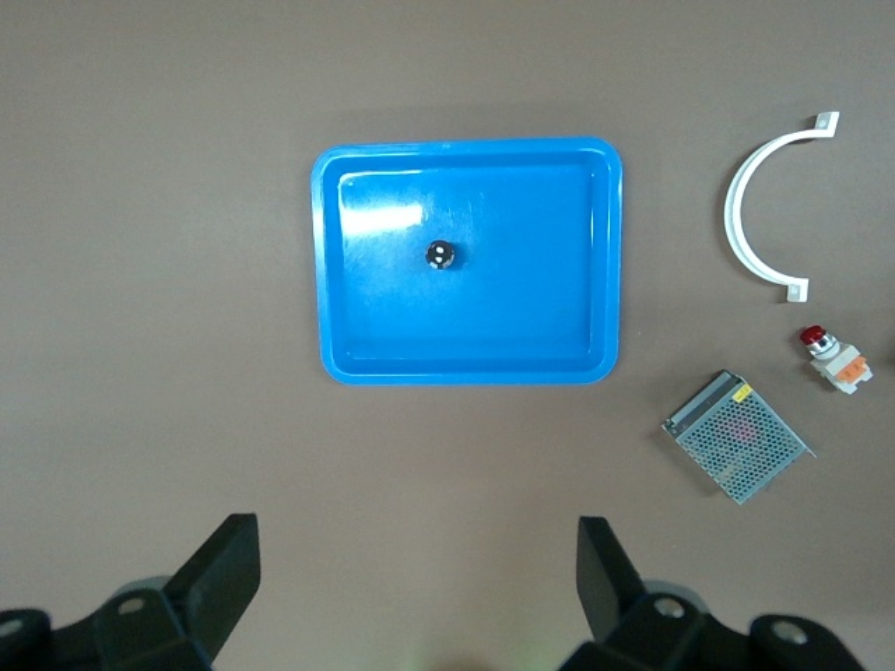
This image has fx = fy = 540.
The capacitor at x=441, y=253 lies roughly 44 cm from the fingertips.
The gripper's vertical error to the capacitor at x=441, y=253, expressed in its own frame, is 12 cm up.
